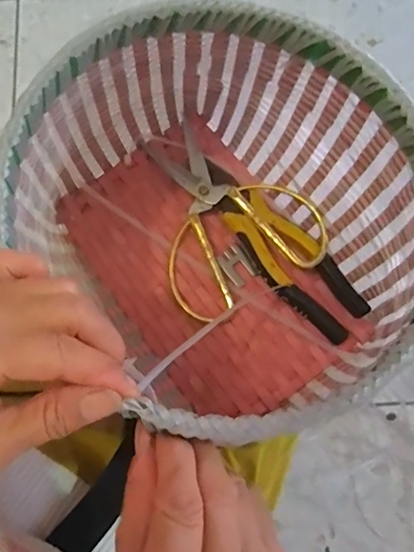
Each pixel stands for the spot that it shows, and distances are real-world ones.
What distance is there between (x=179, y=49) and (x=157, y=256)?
0.548 feet

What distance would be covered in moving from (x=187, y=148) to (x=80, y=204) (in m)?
0.109

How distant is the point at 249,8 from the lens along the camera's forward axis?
26.1cm

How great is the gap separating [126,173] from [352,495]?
656mm

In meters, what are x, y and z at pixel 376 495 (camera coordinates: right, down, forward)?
(0.280, 0.366, 0.789)

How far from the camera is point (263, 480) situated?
38.5 centimetres

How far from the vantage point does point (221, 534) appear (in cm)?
19.4

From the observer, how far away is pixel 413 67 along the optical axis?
3.412 ft

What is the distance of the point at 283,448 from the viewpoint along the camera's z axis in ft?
1.297

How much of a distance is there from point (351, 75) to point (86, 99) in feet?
0.561

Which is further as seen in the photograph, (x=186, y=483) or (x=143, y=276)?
(x=143, y=276)

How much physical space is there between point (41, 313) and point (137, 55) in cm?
19.2

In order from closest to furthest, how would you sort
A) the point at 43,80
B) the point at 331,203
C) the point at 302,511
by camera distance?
the point at 43,80 < the point at 331,203 < the point at 302,511

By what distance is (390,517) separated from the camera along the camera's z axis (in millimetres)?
785

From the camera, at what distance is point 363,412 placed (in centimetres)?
80.6

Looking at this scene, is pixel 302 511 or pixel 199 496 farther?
pixel 302 511

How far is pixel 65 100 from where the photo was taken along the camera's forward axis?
289 mm

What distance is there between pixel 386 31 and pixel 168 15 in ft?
3.236

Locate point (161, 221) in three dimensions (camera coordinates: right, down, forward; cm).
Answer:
(-4.1, -4.8, 41.1)

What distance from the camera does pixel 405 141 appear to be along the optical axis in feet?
0.857

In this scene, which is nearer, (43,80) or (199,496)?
(199,496)

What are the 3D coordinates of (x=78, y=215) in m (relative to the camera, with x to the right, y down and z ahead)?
(-0.118, -0.055, 0.416)

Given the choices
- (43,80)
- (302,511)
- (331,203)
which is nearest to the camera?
(43,80)
